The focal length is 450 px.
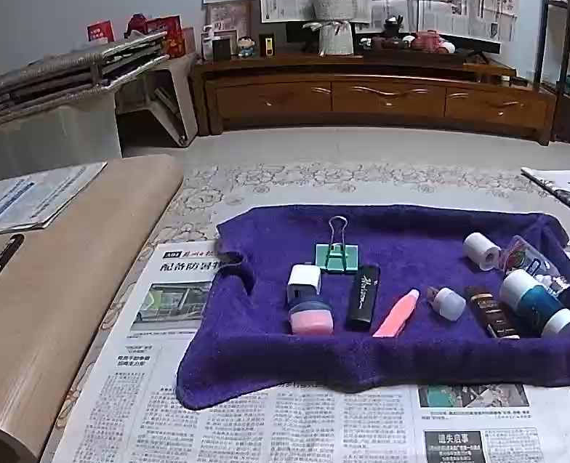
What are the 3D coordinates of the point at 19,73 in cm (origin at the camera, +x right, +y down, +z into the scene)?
(-92.6, -62.7, 133.5)

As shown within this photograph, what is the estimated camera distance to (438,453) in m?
0.26

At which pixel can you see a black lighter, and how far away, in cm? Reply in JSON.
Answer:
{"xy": [364, 296], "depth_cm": 38.2}

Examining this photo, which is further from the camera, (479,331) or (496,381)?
(479,331)

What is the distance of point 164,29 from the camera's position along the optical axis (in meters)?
2.11

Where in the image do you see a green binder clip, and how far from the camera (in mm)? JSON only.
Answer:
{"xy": [337, 256], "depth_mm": 434}

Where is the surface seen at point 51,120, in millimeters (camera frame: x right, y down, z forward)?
(-766, -416, 1331)

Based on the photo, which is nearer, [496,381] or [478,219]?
[496,381]

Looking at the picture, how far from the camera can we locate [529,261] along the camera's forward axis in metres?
0.39

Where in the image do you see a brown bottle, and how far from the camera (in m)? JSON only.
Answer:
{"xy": [490, 311], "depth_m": 0.357}

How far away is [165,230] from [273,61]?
1.76 meters

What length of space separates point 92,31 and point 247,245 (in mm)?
2436

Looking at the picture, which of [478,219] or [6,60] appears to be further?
[6,60]

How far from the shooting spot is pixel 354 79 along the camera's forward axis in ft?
6.89

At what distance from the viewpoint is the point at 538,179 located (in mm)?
638

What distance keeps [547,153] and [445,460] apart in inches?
87.69

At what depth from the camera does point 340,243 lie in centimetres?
43.8

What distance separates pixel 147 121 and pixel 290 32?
0.86 m

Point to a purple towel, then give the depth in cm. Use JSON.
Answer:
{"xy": [384, 360], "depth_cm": 30.3}

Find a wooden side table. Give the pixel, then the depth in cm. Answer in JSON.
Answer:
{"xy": [35, 309], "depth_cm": 36.0}

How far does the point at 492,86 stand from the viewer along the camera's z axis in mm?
2030

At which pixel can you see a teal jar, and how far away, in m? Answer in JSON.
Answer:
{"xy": [539, 300], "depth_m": 0.333}

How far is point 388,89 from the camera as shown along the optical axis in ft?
6.91
